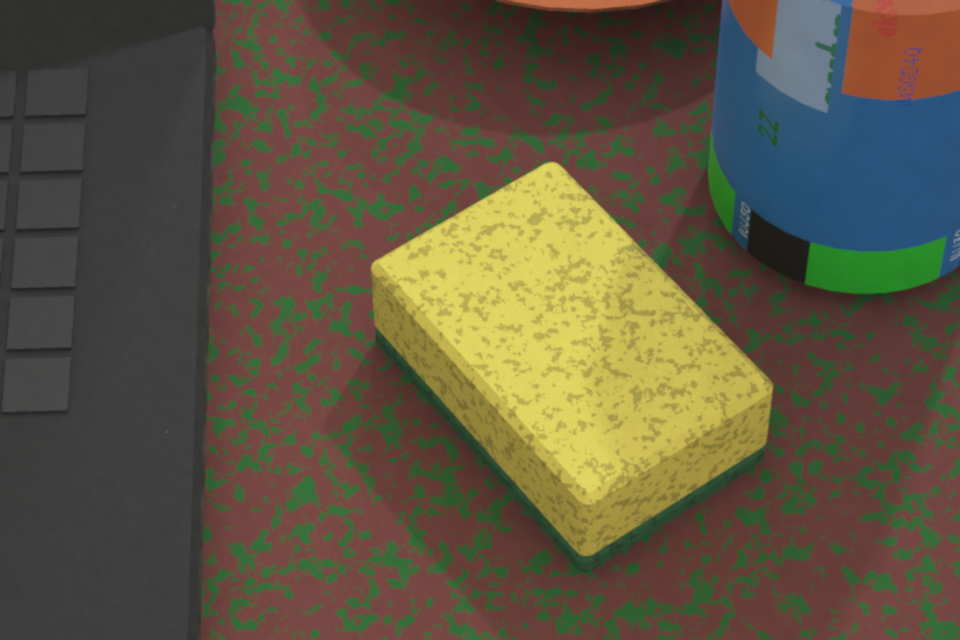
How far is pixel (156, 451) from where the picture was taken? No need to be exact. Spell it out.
Seventy-two centimetres.

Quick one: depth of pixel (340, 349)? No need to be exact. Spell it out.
Seventy-five centimetres.

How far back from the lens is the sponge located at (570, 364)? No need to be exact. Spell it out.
Seventy-one centimetres.

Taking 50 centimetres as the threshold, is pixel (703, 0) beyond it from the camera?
Yes.

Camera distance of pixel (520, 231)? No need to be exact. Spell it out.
Seventy-three centimetres.

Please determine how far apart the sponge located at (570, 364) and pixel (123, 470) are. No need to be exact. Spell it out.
Eleven centimetres.

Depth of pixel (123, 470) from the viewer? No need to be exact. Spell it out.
Seventy-two centimetres.

